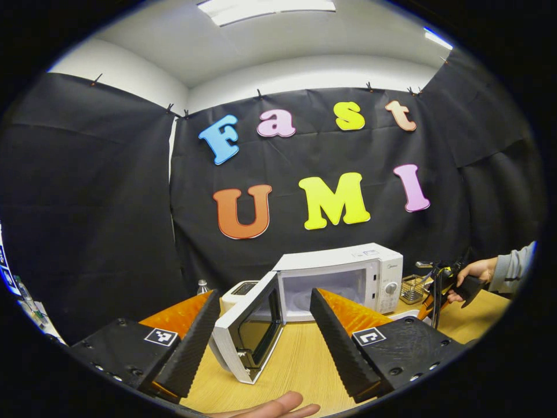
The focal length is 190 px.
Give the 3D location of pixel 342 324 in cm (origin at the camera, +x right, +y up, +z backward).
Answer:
(3.9, -7.7, -8.6)

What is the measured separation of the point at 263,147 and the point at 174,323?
100.1 cm

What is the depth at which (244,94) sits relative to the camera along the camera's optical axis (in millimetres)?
1135

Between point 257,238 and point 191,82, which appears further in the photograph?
point 191,82

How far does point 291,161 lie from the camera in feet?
3.080

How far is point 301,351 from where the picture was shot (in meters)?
0.343

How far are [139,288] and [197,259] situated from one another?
38.1 centimetres

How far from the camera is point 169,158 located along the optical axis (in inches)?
39.46

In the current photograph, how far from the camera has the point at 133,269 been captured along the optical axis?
63.1 cm

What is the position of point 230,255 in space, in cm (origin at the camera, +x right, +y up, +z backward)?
(-24.1, -26.8, -88.9)

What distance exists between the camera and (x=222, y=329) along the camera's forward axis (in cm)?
20.3

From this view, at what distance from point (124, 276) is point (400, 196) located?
1406 mm

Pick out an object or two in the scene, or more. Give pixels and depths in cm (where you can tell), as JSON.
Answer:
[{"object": "small white appliance", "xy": [243, 288], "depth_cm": 56.8}, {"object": "wire basket", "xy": [413, 288]}, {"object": "bottle", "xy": [202, 286], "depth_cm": 54.1}, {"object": "pale wooden table", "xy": [301, 366]}]

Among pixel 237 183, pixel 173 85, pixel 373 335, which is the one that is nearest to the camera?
pixel 373 335

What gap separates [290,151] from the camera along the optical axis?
3.108 feet

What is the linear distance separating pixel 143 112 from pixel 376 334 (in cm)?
131.8

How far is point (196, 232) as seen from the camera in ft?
3.009

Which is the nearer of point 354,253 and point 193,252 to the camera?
point 354,253
